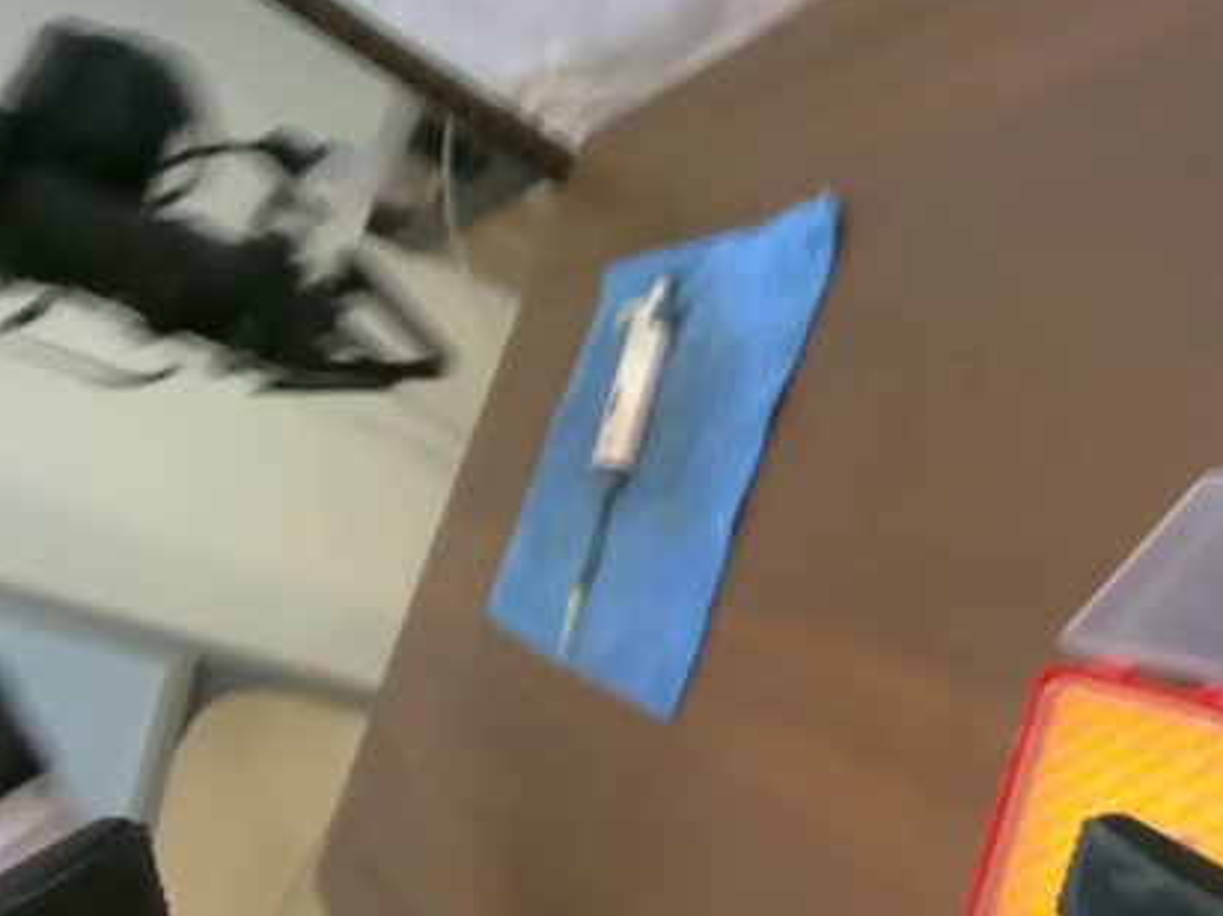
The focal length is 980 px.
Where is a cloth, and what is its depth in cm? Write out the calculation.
Position in the image: (751, 272)
Opposite edges: (578, 670), (731, 232)
Size in the image = √((731 − 578)² + (670 − 232)²) = 464 px
Actual size ≈ 31.0 cm
Depth = focal length × actual size ÷ size in the image = 980 × 31.0 ÷ 464 = 65.5 cm
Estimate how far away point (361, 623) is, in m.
1.935
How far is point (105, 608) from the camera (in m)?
1.714
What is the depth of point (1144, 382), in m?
0.354
